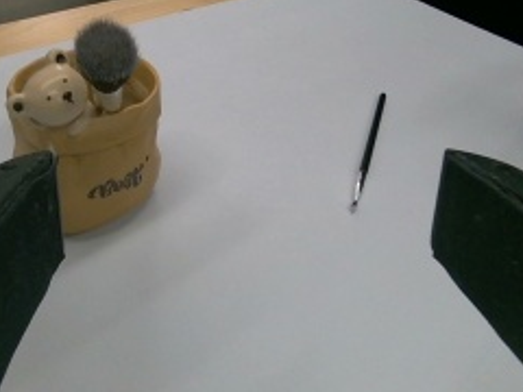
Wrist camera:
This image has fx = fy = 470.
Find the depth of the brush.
Roughly 17.1 centimeters
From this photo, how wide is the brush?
Roughly 2.1 centimeters
